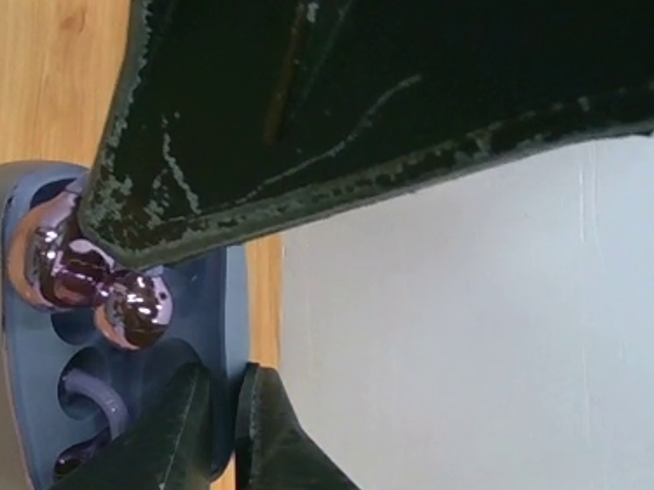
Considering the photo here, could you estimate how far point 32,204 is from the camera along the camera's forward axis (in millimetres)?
119

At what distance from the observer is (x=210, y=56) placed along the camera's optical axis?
9.2 cm

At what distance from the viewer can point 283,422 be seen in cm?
10.6

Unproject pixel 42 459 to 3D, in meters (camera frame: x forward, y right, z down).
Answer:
(0.119, -0.048, 0.036)

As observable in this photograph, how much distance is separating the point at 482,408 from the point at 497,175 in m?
0.168

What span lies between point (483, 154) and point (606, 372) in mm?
473

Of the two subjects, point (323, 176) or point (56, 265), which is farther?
point (56, 265)

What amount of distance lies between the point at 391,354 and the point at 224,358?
0.454 metres

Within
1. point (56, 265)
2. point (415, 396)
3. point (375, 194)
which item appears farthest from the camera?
point (415, 396)

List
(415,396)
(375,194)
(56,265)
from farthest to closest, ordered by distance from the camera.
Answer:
(415,396) → (56,265) → (375,194)

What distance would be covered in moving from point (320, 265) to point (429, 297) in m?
0.097

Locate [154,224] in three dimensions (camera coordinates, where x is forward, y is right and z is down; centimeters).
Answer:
(10.2, -2.4, -0.3)

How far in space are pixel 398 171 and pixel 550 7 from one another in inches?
0.82

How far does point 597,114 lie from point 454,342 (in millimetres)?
502

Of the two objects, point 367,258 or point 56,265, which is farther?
point 367,258

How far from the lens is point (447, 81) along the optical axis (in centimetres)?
7.8

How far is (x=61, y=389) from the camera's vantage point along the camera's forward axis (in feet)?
0.403

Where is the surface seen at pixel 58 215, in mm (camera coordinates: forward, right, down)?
(118, -44, -5)

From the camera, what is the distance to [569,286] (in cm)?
52.7

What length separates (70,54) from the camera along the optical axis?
43.4cm

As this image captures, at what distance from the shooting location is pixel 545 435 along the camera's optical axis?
517 millimetres

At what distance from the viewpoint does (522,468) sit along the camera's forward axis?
520 millimetres
